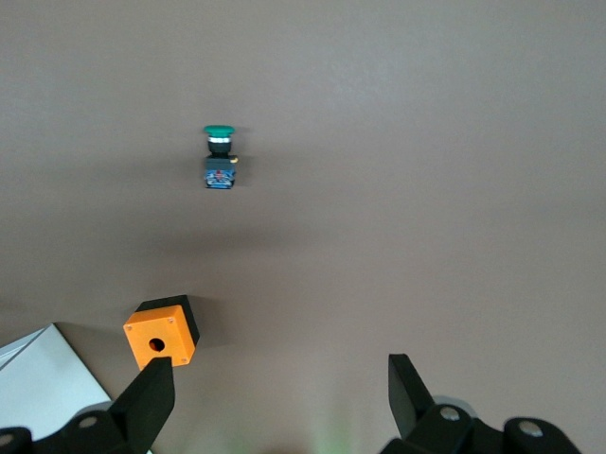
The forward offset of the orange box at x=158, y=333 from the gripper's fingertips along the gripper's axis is 12.6 inches.
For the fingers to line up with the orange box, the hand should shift 7.3 inches to the left.
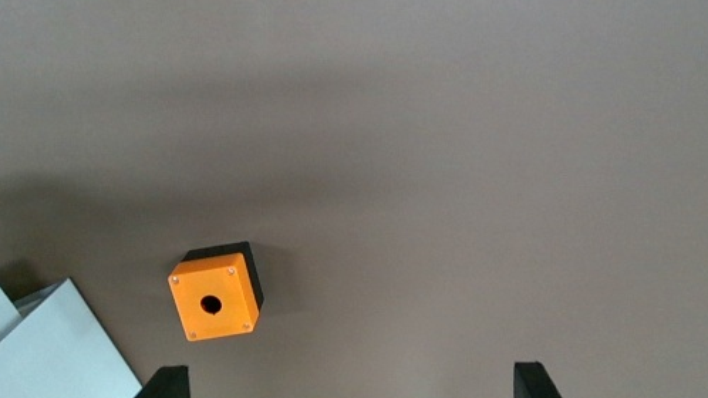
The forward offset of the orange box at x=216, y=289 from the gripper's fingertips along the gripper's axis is 15.3 inches.
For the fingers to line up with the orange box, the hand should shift 6.3 inches to the left.
